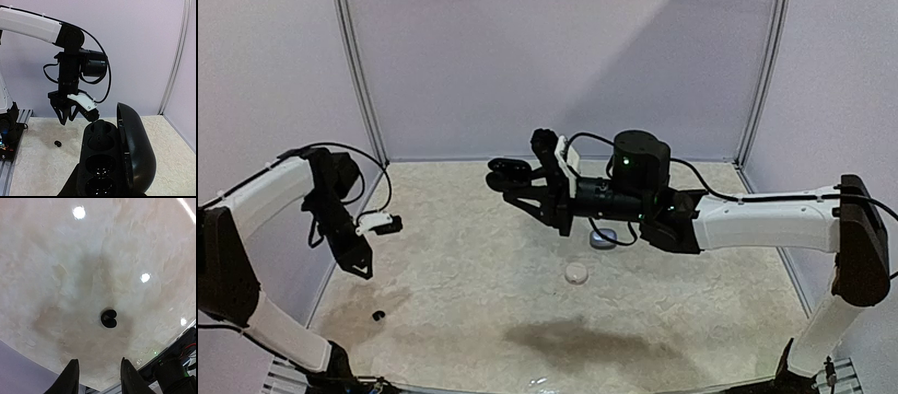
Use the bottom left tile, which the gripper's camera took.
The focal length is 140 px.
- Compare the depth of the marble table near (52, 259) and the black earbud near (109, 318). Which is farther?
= black earbud
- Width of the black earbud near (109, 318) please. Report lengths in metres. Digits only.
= 0.020
